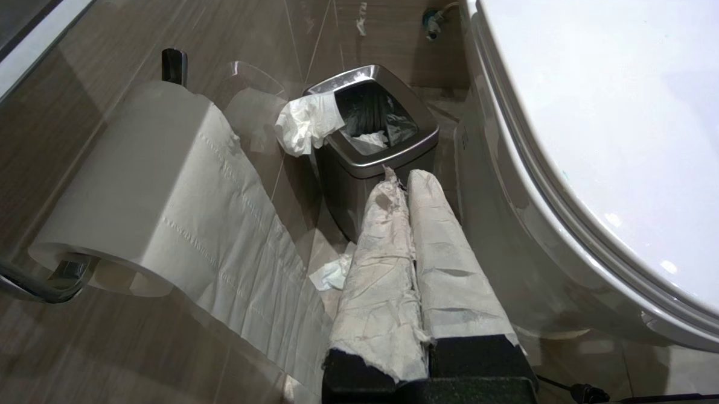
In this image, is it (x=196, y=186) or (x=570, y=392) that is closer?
(x=196, y=186)

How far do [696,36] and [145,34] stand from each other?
0.603 metres

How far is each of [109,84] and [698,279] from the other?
466mm

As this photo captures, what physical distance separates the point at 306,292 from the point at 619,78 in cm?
42.0

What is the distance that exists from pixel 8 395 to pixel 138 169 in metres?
0.145

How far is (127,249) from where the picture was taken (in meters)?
0.166

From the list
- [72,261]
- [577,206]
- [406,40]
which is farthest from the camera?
[406,40]

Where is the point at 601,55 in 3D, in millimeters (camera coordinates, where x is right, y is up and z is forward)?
(288, 174, 456)

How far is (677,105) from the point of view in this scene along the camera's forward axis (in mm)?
408

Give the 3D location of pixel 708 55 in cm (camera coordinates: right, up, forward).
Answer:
(41.1, 17.3, 44.9)

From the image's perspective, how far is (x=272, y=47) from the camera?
541 mm

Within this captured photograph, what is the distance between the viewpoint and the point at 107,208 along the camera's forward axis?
17.1cm

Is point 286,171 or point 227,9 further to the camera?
point 286,171

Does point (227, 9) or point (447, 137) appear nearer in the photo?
point (227, 9)

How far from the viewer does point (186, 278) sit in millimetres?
193

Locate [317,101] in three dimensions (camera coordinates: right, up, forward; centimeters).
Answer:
(-6.7, 16.0, 62.8)

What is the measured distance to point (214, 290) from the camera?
0.222m

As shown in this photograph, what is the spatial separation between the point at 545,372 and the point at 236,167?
2.117 ft

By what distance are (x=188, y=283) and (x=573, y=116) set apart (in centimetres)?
39.8

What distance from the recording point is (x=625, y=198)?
350mm

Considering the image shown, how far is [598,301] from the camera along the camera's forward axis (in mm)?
383

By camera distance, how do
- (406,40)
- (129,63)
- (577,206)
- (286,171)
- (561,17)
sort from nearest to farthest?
(129,63), (577,206), (561,17), (286,171), (406,40)

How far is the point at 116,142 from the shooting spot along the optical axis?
18.7 cm
